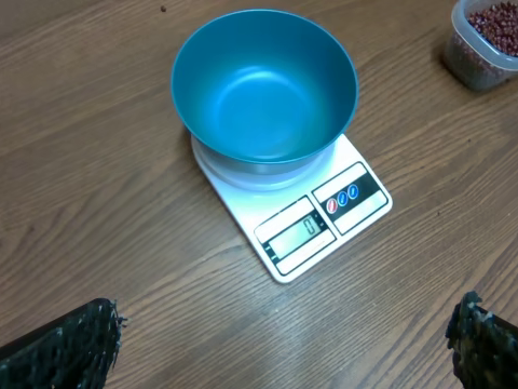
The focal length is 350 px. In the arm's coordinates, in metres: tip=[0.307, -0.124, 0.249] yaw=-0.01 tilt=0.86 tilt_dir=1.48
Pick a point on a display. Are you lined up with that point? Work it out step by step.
Display: at (303, 230)
Where the gripper would land if it went straight down: (263, 335)
Gap right in the picture ≈ 0.036 m
Gap up in the picture ≈ 0.097 m
Picture right, in the arm's axes = (cos(yaw), sin(yaw)) = (cos(-0.01), sin(-0.01)) = (1.000, -0.010)
Picture up, in the arm's axes = (-sin(yaw), cos(yaw)) = (0.010, 1.000)
Move = gap right * picture right + gap up * picture up = 0.036 * (1.000, -0.010) + 0.097 * (0.010, 1.000) = (0.037, 0.097) m
Goal = tip + move = (0.307, -0.124) + (0.037, 0.097) = (0.344, -0.027) m
Length of the move = sqrt(0.037^2 + 0.097^2) = 0.104 m
Lined up (within 0.02 m)? 0.104 >= 0.02, so no
